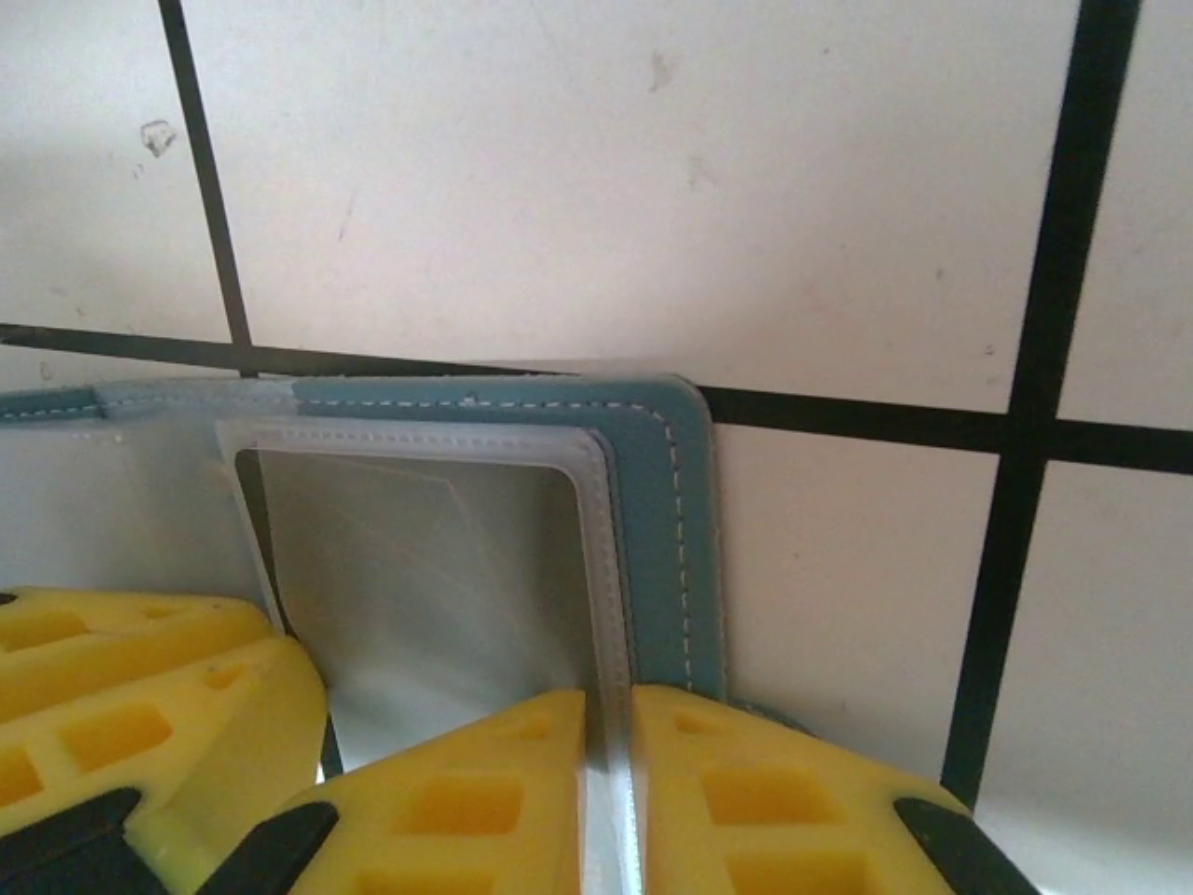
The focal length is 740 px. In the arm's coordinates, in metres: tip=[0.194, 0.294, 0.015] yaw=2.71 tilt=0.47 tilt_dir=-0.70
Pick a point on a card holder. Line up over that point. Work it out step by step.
Card holder: pixel (662, 504)
Going straight down, the gripper lands at: (612, 727)
Offset right in the picture ≈ 0.005 m
Offset up in the picture ≈ 0.031 m
Picture right, in the arm's axes = (cos(yaw), sin(yaw)) = (cos(2.71), sin(2.71)) = (-0.908, 0.418)
Picture up, in the arm's axes = (-sin(yaw), cos(yaw)) = (-0.418, -0.908)
Move = offset right * picture right + offset up * picture up = 0.005 * (-0.908, 0.418) + 0.031 * (-0.418, -0.908) = (-0.017, -0.026) m
Goal = tip + move = (0.194, 0.294) + (-0.017, -0.026) = (0.177, 0.268) m
Distance to move = sqrt((-0.017)^2 + (-0.026)^2) = 0.031 m
Lined up to begin with (within 0.02 m)? 0.031 >= 0.02, so no
